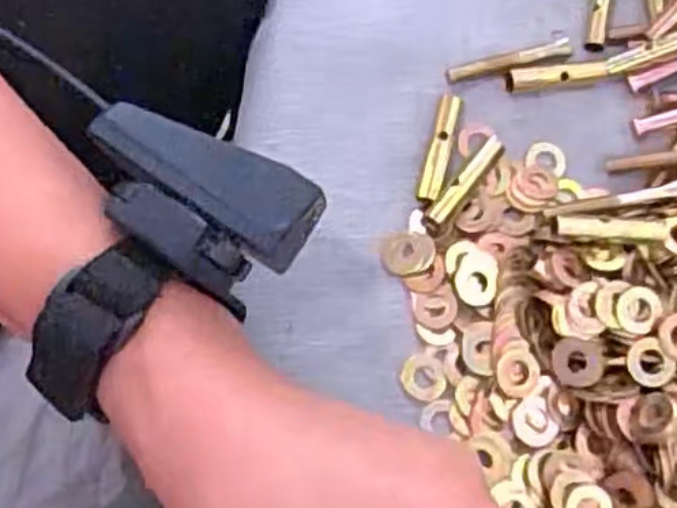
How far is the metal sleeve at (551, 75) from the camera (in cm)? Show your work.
Endpoints: (506, 83), (606, 70)
True span: about 4.1 cm
Apparent span = sqrt((606 - 506)^2 + (83 - 70)^2) = 101 px
Focal length: about 900 px
Distance = focal length * true span / apparent span = 900 * 4.1 / 101 = 36.5 cm
